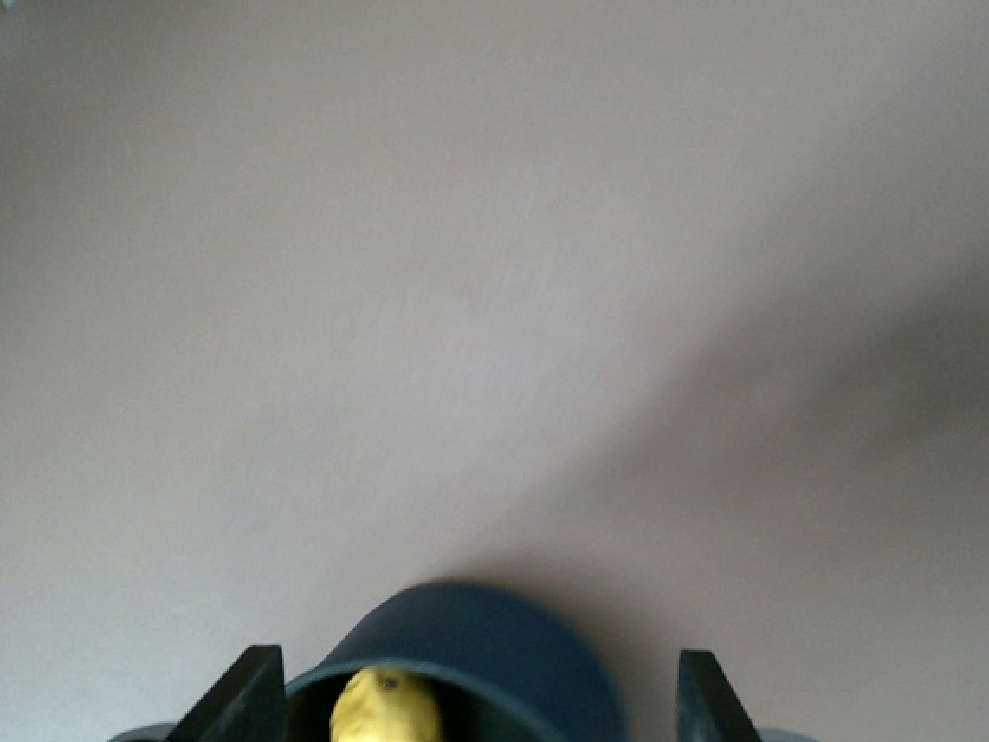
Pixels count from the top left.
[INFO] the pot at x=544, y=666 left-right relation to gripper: right
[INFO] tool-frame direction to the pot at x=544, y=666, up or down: down
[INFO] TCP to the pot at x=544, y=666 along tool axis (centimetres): 11.6
